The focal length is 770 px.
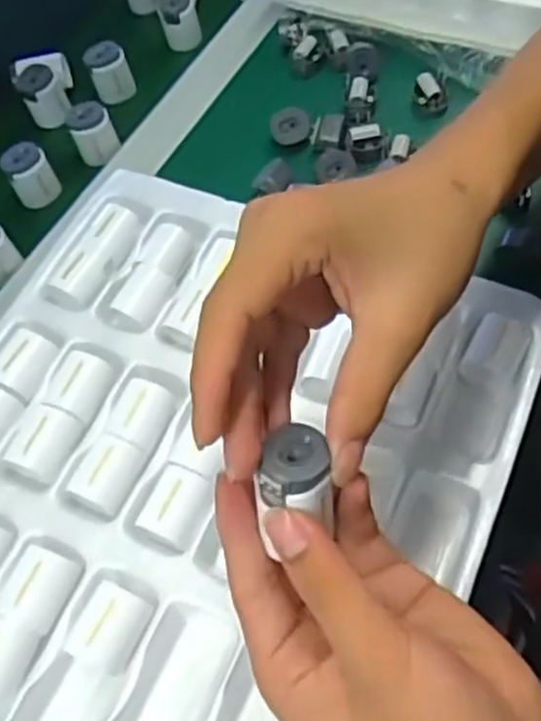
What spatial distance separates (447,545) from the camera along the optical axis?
16.26 inches

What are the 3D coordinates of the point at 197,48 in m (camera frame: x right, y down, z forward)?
(-0.061, -0.266, 0.641)

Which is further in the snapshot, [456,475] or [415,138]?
[415,138]

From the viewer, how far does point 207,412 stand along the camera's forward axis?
26.8 cm

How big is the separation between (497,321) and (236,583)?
21.7cm

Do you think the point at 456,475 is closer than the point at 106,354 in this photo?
Yes

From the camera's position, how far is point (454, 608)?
320 millimetres

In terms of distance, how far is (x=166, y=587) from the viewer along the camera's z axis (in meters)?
0.403

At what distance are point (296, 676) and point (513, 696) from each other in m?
0.081

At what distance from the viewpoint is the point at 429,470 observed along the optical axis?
1.359ft

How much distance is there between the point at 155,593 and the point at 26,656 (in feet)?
0.215

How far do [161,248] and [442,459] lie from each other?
0.216 meters

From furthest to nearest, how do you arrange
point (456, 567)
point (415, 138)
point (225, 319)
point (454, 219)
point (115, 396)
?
point (415, 138)
point (115, 396)
point (456, 567)
point (454, 219)
point (225, 319)

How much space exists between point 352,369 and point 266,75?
37.5cm

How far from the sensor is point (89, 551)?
16.51 inches

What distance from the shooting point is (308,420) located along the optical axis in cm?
44.0

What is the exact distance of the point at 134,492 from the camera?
16.90 inches

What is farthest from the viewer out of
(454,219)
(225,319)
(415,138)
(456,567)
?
(415,138)

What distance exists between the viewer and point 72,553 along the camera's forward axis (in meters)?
0.419

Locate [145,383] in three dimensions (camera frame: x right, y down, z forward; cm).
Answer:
(-6.9, 1.2, 44.3)

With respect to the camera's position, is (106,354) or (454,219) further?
(106,354)

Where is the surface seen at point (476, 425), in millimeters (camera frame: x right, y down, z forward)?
(118, 36, 436)
